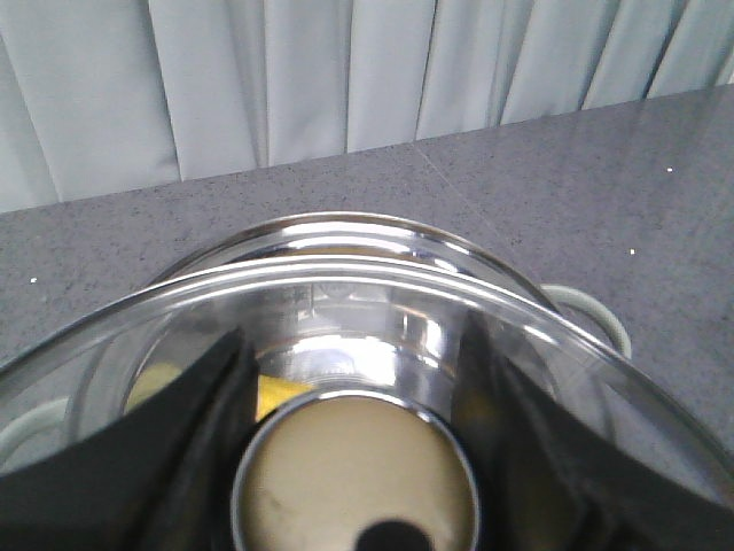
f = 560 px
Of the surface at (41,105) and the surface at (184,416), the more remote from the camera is the surface at (41,105).
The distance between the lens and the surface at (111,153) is 54.3 cm.
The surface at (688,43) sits 79.7 cm from the camera.
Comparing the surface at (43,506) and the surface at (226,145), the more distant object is the surface at (226,145).
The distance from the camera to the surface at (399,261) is 18.8 cm.
